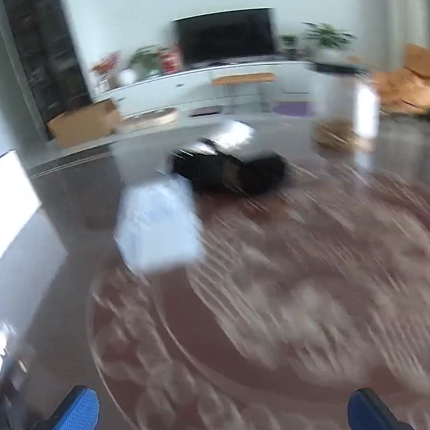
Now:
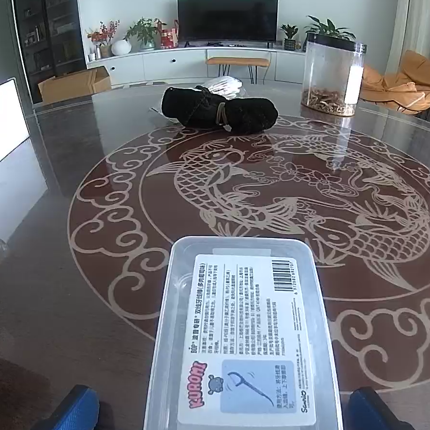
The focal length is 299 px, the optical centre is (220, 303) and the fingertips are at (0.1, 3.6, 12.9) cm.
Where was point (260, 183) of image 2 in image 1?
[277, 267]
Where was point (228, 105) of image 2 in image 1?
[235, 166]
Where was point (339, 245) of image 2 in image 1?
[364, 349]
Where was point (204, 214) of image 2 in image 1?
[225, 324]
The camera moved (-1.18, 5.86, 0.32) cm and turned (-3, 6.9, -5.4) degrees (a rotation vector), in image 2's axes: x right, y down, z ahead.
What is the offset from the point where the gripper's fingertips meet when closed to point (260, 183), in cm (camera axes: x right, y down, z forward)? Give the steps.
Match in image 1: (277, 267)
Lens distortion: too large to triangulate
Estimated depth ≈ 21.4 cm
Right of the camera ≈ 3.1 cm
Down from the camera ≈ -9.2 cm
Offset = (right, down, depth) - fingertips = (3.1, -9.2, 21.4) - (0.1, 3.6, 12.9) = (3.0, -12.8, 8.5) cm
Between the fingers? no
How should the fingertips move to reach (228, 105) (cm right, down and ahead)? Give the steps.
Match in image 1: (235, 166)
Lens distortion: too large to triangulate
Estimated depth ≈ 25.4 cm
Right of the camera ≈ 0.8 cm
Down from the camera ≈ -20.1 cm
Offset = (right, down, depth) - fingertips = (0.8, -20.1, 25.4) - (0.1, 3.6, 12.9) = (0.7, -23.7, 12.5) cm
Between the fingers? no
